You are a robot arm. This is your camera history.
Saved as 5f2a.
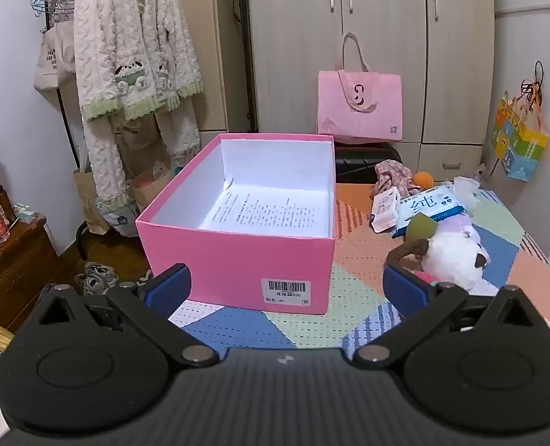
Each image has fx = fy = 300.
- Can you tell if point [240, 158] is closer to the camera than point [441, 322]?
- No
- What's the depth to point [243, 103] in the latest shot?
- 1.39 m
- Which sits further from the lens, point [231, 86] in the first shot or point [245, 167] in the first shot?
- Point [231, 86] in the first shot
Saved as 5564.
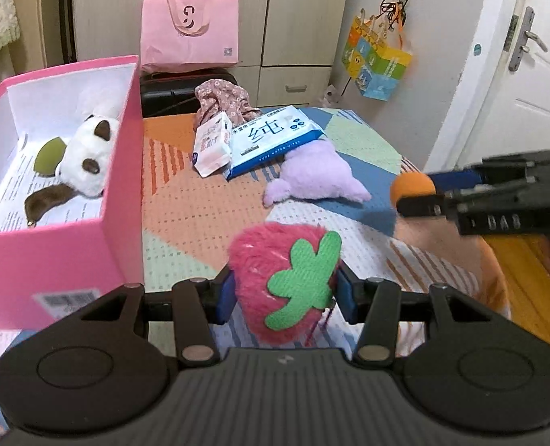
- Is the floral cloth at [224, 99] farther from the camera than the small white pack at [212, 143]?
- Yes
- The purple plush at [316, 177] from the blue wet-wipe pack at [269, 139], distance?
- 0.08 m
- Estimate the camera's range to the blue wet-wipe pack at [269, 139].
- 0.33 m
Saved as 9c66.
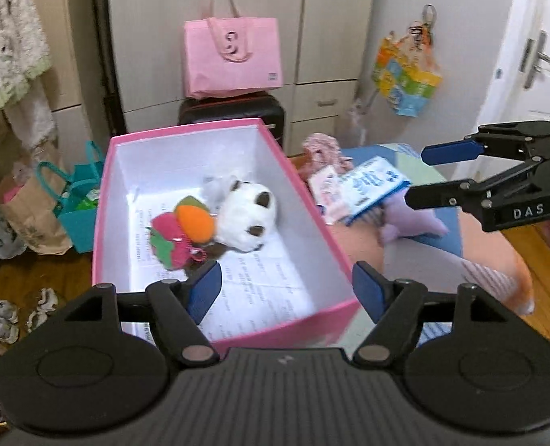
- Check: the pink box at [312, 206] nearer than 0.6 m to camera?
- Yes
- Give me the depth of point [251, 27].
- 0.83 m
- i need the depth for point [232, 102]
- 0.94 m
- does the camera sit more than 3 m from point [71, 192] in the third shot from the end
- No
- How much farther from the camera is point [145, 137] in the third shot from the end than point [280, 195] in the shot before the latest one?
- 1.03 m
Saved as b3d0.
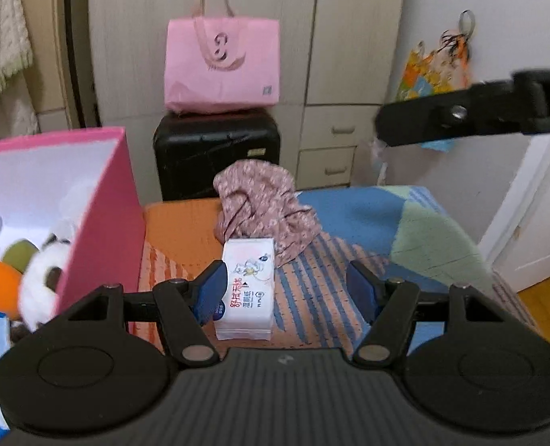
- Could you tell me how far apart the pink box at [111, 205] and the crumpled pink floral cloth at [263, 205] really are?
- 0.13 m
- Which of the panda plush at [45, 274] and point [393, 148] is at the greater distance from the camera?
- Point [393, 148]
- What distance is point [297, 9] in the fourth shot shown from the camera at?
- 0.75 m
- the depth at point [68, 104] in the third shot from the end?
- 0.30 m
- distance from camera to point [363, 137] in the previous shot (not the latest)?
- 1.30 m
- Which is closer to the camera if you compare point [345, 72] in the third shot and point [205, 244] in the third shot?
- Point [205, 244] in the third shot
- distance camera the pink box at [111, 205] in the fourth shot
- 0.18 m
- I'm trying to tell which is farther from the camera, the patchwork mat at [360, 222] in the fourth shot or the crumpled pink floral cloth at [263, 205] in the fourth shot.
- The patchwork mat
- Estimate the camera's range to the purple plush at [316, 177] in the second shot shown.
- 0.30 m
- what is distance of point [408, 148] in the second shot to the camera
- 0.91 m
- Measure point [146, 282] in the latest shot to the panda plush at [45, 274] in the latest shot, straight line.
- 0.10 m
